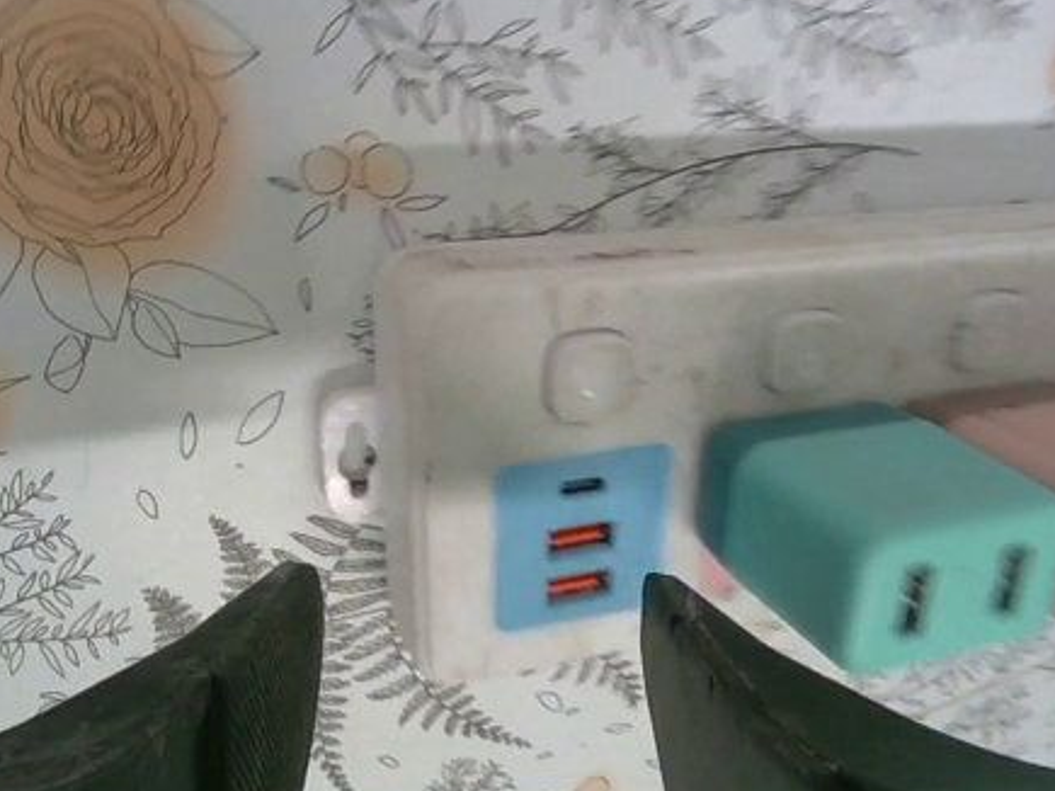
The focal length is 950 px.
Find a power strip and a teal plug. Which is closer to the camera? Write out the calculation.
Power strip: pixel (554, 370), depth ≈ 15.7 cm
Teal plug: pixel (893, 539), depth ≈ 13.5 cm
Compare the depths: 13.5 < 15.7
Closer: teal plug
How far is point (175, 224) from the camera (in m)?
0.160
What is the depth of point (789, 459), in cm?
15.5
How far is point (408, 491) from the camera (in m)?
0.162
